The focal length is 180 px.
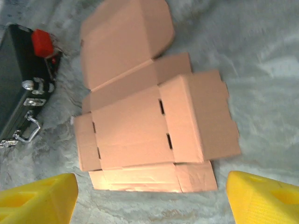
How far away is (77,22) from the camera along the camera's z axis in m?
0.383

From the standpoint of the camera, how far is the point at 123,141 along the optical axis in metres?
0.279

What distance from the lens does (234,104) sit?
0.658ft

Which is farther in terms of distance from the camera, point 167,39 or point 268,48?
point 167,39

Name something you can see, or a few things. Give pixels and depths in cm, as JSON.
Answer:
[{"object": "black case", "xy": [19, 93], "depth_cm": 39.5}]

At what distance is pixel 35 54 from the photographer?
1.411 feet

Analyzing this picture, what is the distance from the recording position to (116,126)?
28.7cm

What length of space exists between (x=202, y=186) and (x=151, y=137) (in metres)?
0.087

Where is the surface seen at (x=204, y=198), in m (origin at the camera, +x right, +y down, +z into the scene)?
(0.065, 0.104, 0.218)

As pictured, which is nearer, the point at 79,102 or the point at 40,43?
the point at 79,102

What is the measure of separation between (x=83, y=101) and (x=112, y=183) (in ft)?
0.544

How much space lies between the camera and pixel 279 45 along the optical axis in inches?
7.00

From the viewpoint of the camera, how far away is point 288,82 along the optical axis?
17.3 cm

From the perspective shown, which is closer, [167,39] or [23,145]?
[167,39]

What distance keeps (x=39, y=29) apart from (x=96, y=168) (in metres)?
0.414

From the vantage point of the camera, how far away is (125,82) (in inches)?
10.92

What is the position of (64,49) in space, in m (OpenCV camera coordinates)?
(-0.195, -0.143, 0.411)
